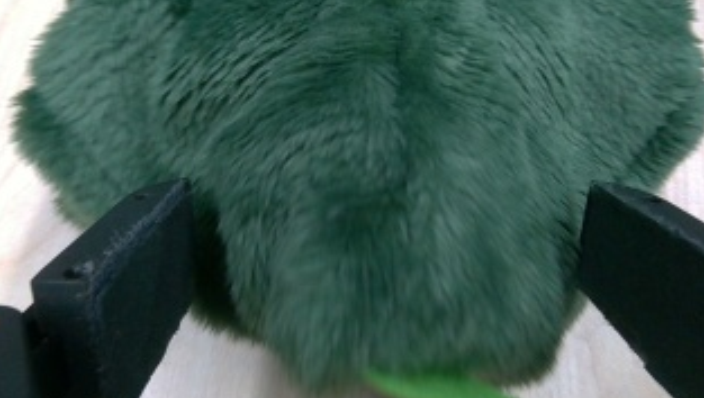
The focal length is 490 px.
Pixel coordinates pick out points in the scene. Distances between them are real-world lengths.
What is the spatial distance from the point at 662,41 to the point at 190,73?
92 millimetres

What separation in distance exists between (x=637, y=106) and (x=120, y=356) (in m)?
0.100

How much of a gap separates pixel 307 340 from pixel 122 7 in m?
0.071

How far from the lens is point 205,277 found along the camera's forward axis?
95mm

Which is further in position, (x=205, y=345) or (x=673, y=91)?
(x=205, y=345)

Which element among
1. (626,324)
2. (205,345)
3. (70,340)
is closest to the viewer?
(70,340)

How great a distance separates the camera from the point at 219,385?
132mm

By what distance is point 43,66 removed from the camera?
0.093 metres

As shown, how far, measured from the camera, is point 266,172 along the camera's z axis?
0.274 ft

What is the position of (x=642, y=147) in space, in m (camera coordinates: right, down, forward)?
(0.057, -0.010, 0.096)

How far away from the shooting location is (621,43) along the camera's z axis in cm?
9.5

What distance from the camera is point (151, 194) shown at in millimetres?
84

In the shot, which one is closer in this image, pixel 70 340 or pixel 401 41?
pixel 70 340

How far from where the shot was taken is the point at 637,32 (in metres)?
0.096

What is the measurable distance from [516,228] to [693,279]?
2.6cm

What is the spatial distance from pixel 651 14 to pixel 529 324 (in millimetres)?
67

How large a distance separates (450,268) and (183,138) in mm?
53

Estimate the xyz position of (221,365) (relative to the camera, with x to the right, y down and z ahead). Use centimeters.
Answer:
(-3.5, 4.5, 13.3)

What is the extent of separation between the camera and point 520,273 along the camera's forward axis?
85 millimetres

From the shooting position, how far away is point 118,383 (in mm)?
69

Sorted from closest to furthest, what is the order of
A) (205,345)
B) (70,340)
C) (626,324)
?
(70,340) < (626,324) < (205,345)

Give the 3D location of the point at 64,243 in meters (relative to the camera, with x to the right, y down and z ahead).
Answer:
(-0.084, 0.013, 0.141)

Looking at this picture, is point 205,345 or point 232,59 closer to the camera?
point 232,59
